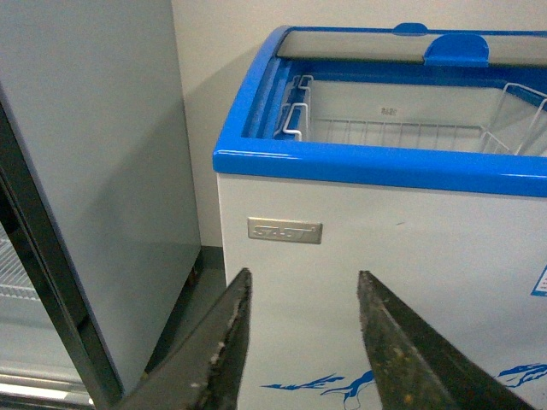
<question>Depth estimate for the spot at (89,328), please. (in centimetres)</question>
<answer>around 59.4 cm</answer>
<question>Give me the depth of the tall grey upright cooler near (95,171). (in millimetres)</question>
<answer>around 574 mm</answer>
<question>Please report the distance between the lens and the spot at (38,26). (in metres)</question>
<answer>around 0.440 m</answer>
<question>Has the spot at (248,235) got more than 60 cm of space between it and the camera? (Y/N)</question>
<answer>N</answer>
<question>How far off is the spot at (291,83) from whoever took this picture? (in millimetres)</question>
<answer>around 544 mm</answer>
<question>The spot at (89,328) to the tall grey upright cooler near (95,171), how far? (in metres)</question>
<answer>around 0.275 m</answer>
